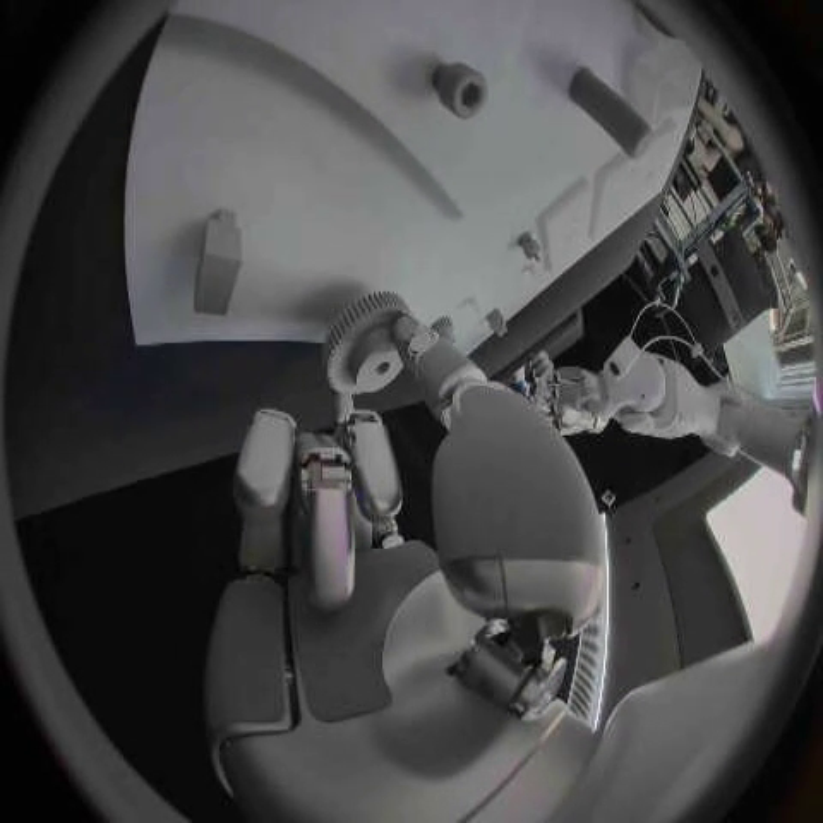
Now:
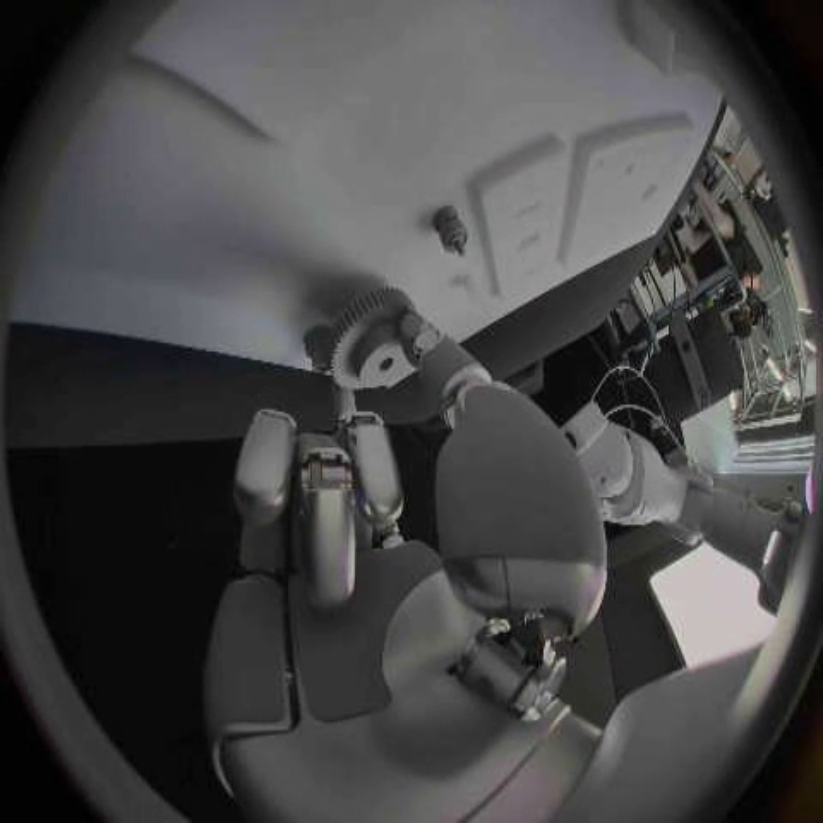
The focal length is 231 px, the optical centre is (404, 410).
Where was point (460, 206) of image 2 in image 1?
[532, 229]
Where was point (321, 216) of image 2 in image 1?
[466, 251]
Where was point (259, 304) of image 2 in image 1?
[415, 307]
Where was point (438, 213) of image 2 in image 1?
[521, 236]
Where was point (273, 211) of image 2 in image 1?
[444, 252]
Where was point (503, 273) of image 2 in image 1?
[554, 258]
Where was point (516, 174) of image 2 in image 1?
[565, 207]
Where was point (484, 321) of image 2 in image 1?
[538, 290]
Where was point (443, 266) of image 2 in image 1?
[519, 263]
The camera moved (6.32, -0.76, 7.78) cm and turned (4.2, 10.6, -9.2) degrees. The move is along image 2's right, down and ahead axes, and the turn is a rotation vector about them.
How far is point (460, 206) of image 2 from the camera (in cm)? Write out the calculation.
In image 1: (532, 229)
Lens distortion: too large to triangulate
Estimated depth ≈ 9.7 cm
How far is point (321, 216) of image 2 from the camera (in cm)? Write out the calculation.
In image 1: (466, 251)
Lens distortion: too large to triangulate
Estimated depth ≈ 8.0 cm
